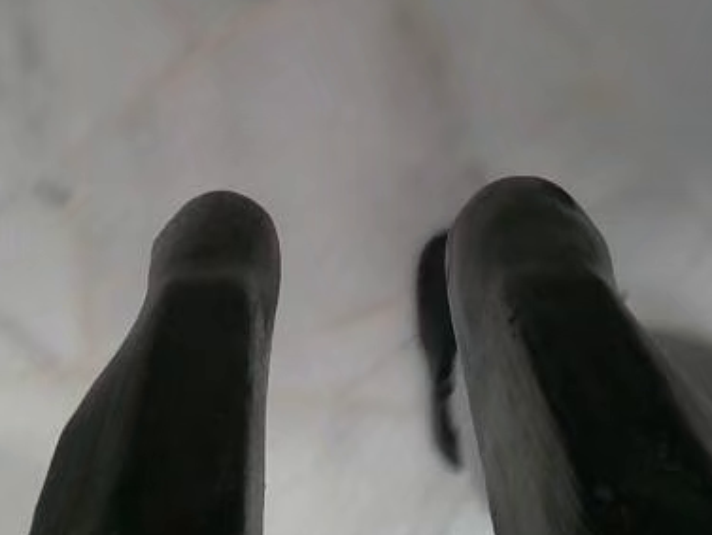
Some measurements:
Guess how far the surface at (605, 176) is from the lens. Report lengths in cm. That's 60.3 centimetres.
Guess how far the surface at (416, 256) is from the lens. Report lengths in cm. That's 60.9 centimetres.
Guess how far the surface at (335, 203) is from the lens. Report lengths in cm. That's 60.7 centimetres.
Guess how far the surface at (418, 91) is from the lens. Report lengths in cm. That's 59.9 centimetres.
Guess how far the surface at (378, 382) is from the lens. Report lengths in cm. That's 61.6 centimetres.
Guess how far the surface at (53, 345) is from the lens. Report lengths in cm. That's 61.7 centimetres.
